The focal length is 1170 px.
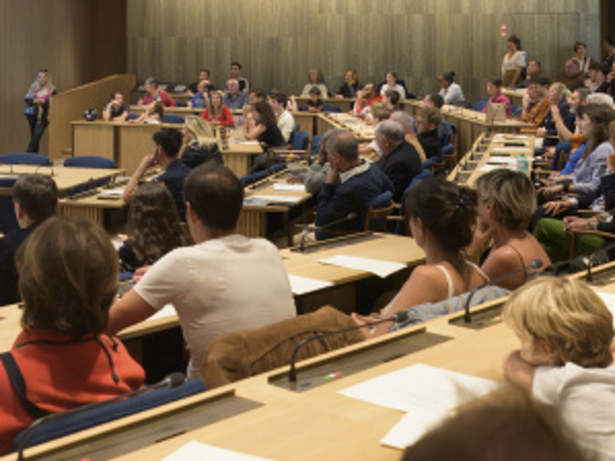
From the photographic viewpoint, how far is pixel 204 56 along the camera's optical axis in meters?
21.7

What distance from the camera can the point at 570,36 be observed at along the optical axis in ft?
67.4

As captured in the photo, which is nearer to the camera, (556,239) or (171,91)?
(556,239)

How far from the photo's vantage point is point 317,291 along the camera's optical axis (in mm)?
4955

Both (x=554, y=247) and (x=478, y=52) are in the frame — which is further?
(x=478, y=52)

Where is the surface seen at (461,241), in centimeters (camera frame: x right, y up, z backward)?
(56, -4, -443)

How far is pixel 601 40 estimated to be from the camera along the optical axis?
21265 millimetres

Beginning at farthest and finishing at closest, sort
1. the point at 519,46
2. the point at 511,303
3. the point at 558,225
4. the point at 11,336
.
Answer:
the point at 519,46, the point at 558,225, the point at 11,336, the point at 511,303

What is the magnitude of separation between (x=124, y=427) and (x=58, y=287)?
41 cm

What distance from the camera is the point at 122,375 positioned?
301cm

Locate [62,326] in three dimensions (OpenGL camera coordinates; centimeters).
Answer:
(-60, -24, -284)

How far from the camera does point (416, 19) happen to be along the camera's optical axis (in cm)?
2093

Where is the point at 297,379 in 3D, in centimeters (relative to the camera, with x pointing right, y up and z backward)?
(-3, -40, -315)

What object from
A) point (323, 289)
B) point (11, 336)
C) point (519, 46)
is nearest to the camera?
point (11, 336)

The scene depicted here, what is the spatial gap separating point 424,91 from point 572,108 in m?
9.21

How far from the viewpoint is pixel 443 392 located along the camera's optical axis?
3043 mm

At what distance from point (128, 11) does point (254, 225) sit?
46.3 feet

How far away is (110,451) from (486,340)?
1.52 m

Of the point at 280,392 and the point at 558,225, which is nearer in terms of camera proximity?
the point at 280,392

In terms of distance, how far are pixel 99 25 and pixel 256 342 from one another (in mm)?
20623

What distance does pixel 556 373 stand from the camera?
109 inches

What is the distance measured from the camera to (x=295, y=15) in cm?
2124

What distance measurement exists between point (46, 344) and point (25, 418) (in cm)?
20
